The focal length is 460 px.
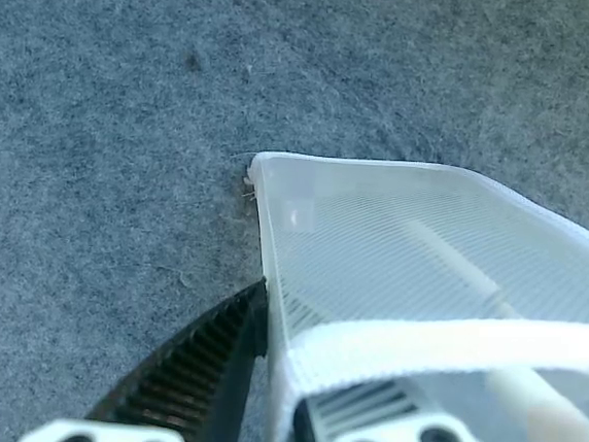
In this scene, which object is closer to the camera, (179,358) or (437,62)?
(179,358)

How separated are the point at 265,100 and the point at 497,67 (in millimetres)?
143

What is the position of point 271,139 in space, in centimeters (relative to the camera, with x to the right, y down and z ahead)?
(-1.4, -4.9, 27.9)

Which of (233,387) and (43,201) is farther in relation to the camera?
(43,201)

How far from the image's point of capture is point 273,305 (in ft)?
0.426

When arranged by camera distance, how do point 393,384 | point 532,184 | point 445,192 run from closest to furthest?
point 393,384 → point 445,192 → point 532,184

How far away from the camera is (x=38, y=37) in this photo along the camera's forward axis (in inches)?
10.92

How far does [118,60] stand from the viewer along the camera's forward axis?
0.279 meters

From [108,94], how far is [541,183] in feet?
0.867

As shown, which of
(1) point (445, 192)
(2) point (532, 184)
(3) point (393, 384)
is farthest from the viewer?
(2) point (532, 184)

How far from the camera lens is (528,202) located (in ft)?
0.923

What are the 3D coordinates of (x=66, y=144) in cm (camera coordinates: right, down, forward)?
(-13.5, -4.5, 27.4)

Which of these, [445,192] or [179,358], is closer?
[179,358]

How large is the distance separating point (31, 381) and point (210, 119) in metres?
0.184

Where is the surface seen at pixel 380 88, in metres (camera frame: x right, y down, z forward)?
(0.052, -0.080, 0.284)

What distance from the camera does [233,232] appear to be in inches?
10.80

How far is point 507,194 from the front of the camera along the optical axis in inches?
11.09

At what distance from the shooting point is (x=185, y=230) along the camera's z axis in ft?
0.896

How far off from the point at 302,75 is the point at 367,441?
0.794 ft

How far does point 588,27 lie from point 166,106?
0.263 meters

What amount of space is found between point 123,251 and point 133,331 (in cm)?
4.6

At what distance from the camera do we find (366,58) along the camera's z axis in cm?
28.5

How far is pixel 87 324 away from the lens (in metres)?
0.266
